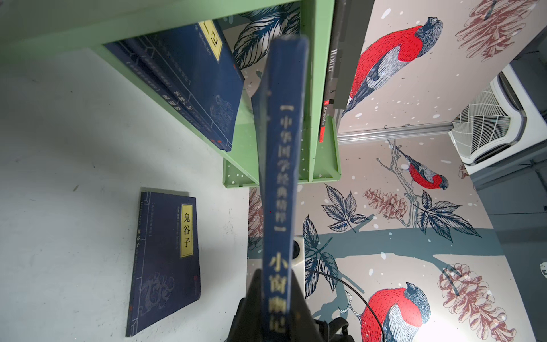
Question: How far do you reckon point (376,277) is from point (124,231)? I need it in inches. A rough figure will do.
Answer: 32 in

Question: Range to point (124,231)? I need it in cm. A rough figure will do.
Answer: 27 cm

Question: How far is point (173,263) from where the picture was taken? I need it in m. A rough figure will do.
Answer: 0.34 m

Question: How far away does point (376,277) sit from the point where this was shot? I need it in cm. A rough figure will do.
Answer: 73 cm

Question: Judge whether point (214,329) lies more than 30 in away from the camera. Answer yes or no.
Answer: no

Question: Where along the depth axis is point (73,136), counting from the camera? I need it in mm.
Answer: 214 mm

